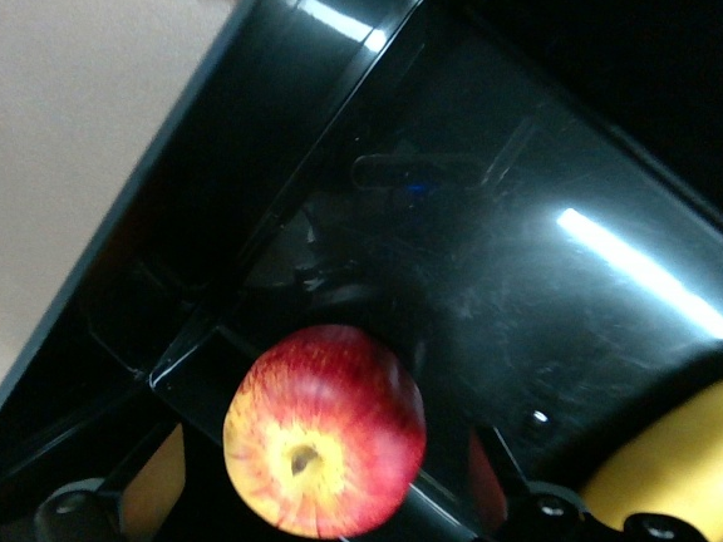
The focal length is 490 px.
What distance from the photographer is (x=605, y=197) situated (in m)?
0.193

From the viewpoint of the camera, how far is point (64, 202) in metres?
0.228

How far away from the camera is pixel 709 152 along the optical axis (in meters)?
0.161

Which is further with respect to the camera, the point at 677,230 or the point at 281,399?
the point at 677,230

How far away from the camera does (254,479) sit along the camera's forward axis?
0.161 m

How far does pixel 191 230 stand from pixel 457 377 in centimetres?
12.9

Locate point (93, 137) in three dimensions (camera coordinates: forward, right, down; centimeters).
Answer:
(21.9, -12.2, -6.1)

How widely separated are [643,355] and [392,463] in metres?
0.121

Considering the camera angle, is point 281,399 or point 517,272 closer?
point 281,399

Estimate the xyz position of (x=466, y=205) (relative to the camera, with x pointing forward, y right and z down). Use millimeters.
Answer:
(201, 43, -27)

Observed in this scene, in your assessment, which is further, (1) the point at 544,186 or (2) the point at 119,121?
(2) the point at 119,121

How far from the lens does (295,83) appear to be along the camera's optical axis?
149 millimetres

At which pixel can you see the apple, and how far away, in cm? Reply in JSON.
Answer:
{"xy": [324, 430], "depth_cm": 15.5}

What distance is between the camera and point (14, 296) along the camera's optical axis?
24.1 centimetres

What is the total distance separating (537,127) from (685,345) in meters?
0.109

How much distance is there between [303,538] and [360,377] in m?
0.116

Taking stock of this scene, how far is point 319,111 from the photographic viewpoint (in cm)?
19.3

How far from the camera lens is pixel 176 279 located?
0.180 meters
